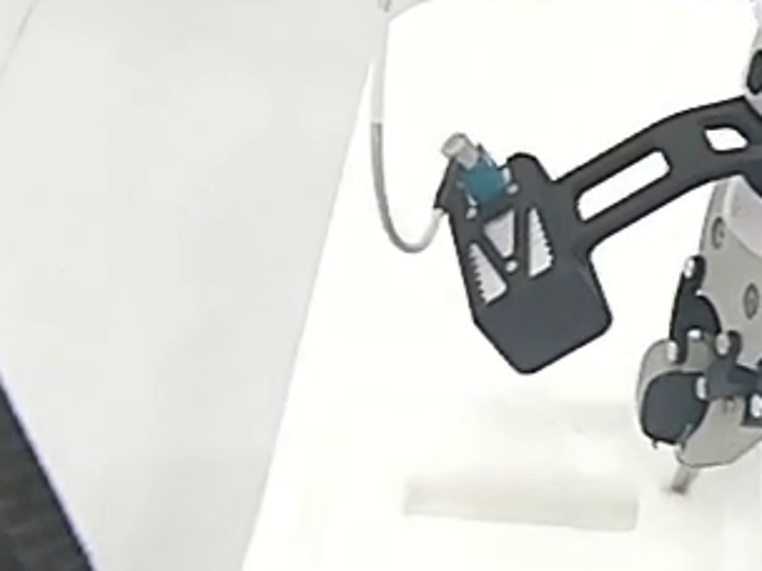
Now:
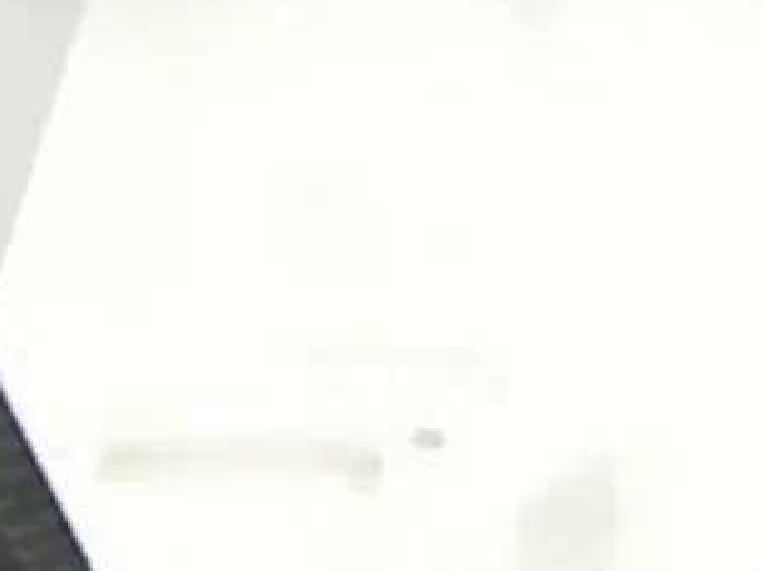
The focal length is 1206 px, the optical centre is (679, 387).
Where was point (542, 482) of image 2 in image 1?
[756, 527]
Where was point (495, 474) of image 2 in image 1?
[722, 520]
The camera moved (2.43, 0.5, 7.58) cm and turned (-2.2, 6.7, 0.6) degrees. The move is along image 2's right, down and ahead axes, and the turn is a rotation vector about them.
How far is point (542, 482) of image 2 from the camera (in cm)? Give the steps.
Match in image 1: (756, 527)
Lens distortion: small
Without the rotation = (756, 527) rotated by (2.2, -6.7, -0.6) degrees = (616, 480)
Disparity in x = 616 - 542 = 74 px
Pixels from centre = 616 - 679 = -63 px
Depth = (focal length * move right - pixels from centre * move ahead) / disparity = (1206 * 2.43 - (-63) * 7.58) / 74 = (2930.58 - (-477.54)) / 74 = 3408.12 / 74 = 46.1 cm
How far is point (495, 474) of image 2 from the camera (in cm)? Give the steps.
Match in image 1: (722, 520)
Lens distortion: small
Without the rotation = (722, 520) rotated by (2.2, -6.7, -0.6) degrees = (582, 474)
Disparity in x = 582 - 495 = 87 px
Pixels from centre = 582 - 679 = -97 px
Depth = (focal length * move right - pixels from centre * move ahead) / disparity = (1206 * 2.43 - (-97) * 7.58) / 87 = (2930.58 - (-735.26)) / 87 = 3665.84 / 87 = 42.1 cm
